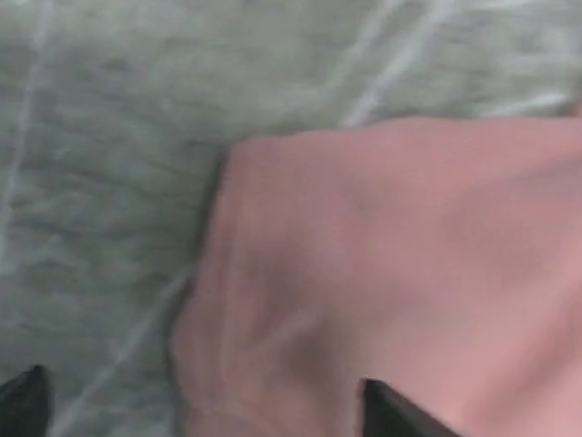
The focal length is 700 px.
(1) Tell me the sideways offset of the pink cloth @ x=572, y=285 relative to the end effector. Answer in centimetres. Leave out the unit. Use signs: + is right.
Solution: 10.5
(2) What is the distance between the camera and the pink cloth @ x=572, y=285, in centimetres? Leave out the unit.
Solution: 20.0
